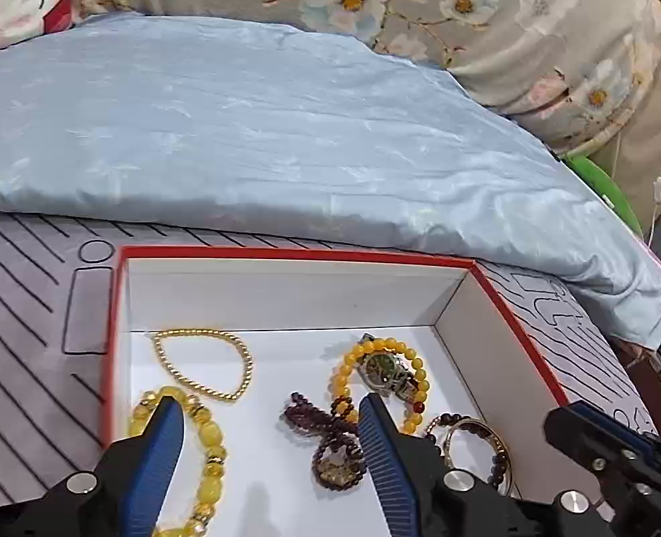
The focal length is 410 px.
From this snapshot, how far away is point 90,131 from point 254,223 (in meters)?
0.188

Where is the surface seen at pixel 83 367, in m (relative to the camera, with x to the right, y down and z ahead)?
(-0.135, 0.054, 0.192)

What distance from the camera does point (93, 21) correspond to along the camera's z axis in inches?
26.76

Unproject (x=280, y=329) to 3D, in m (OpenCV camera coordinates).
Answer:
(-0.032, 0.039, 0.259)

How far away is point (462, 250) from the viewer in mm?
396

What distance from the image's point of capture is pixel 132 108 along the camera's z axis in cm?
38.1

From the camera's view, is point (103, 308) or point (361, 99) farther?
point (361, 99)

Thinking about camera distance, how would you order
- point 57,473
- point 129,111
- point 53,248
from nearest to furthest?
1. point 57,473
2. point 53,248
3. point 129,111

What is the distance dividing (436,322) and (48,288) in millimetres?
283

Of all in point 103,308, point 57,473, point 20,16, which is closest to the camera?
point 57,473

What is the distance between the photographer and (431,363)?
0.283 metres

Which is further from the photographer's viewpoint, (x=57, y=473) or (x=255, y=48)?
(x=255, y=48)

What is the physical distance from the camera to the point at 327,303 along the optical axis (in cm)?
25.8

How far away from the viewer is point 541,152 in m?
0.973

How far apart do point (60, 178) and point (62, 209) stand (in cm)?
2.5

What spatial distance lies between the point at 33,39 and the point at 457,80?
1080mm

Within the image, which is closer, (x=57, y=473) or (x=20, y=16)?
(x=57, y=473)

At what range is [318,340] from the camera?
265mm

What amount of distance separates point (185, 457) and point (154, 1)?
1.029 metres

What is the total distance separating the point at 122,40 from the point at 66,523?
82.6cm

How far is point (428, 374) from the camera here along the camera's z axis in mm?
274

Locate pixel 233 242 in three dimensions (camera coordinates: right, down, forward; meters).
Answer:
(-0.076, -0.021, 0.316)

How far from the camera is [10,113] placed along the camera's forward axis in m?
0.312
